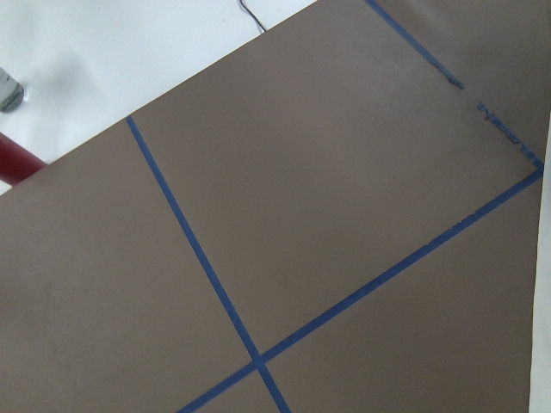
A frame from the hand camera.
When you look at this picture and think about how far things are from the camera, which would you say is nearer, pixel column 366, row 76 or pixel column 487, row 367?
pixel column 487, row 367

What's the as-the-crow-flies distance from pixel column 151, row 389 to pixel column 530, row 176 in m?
about 0.507 meters

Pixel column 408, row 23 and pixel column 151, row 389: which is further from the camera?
pixel column 408, row 23

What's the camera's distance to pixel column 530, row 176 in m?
about 0.473 meters

